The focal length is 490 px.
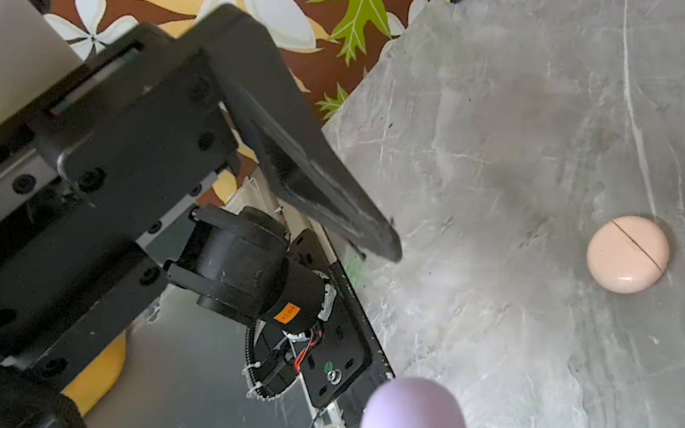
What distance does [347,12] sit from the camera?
0.688 meters

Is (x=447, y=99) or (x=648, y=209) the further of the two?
(x=447, y=99)

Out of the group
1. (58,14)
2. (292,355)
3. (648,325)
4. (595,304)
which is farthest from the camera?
(58,14)

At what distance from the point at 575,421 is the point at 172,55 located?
0.294 metres

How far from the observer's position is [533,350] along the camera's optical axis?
13.18 inches

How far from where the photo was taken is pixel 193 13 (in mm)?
630

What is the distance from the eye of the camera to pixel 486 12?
551 millimetres

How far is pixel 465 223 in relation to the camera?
1.423 ft

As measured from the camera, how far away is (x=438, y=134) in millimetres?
515

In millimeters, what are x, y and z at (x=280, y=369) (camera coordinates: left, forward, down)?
(61, 511, 151)

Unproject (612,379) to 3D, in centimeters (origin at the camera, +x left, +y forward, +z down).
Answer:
(-17.3, 29.0, 9.8)

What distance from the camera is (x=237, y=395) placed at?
543mm

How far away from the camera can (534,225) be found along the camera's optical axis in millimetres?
382

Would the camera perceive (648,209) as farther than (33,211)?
Yes

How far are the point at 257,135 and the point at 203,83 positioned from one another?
23mm

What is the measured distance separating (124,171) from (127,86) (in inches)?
0.92

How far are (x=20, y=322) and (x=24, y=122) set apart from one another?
0.194 ft

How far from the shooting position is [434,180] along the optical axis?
48.7 centimetres

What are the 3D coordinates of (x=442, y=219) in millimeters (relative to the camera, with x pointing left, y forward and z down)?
(-96, 456, 6)

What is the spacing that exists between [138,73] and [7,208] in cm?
5.2

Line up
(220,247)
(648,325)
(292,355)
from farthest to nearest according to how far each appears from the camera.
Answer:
(292,355), (220,247), (648,325)
